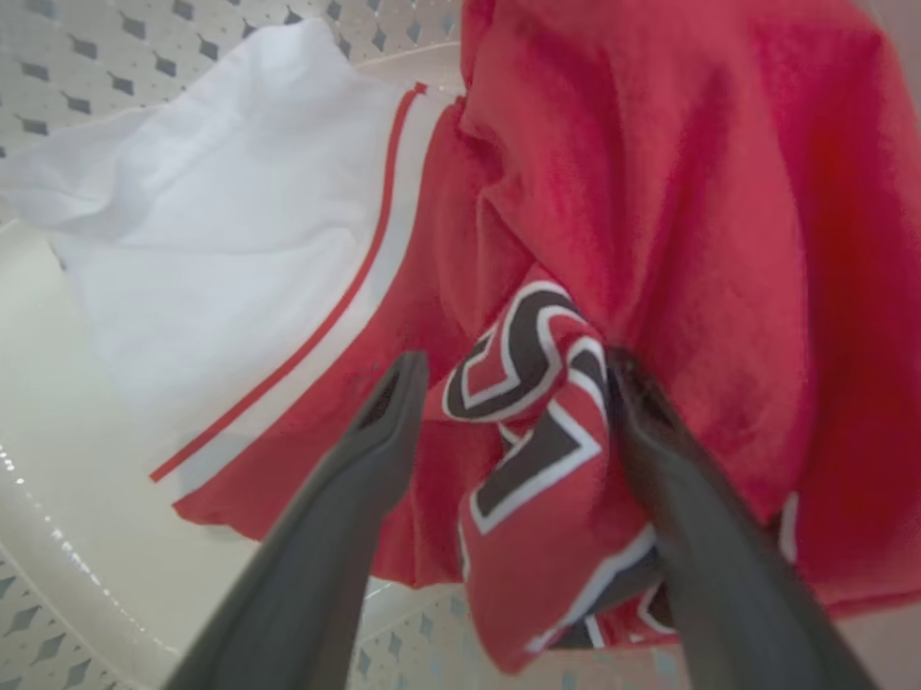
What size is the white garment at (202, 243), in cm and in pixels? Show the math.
Actual size: about 12.4 cm
Edges: (85, 311), (391, 134)
Size in the image = sqrt((391 - 85)^2 + (311 - 134)^2) = 354 px
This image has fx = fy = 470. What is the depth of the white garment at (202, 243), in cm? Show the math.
Distance = focal length * actual size / size in the image = 470 * 12.4 / 354 = 16.5 cm
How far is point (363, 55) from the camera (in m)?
0.151
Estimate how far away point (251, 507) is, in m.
0.164
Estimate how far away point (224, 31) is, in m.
0.123
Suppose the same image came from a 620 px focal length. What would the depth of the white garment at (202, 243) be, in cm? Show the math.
Distance = focal length * actual size / size in the image = 620 * 12.4 / 354 = 21.7 cm
